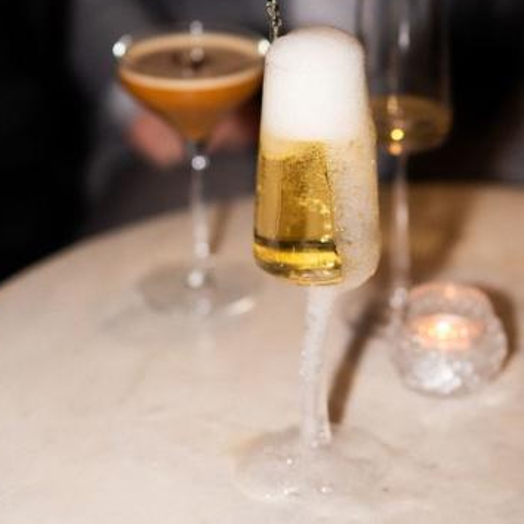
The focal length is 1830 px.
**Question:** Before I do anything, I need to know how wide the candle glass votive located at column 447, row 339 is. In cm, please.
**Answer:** I'd estimate 6.4 cm.

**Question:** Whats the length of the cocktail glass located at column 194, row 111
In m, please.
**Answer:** I'd put the cocktail glass located at column 194, row 111 at 0.191 m.

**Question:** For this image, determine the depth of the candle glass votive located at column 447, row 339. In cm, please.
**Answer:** I'd estimate 103.4 cm.

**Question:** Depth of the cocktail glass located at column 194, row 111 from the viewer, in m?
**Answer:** 1.210 m from the camera.

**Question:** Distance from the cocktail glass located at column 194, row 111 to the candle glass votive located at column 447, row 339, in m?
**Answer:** Best guess: 0.265 m.

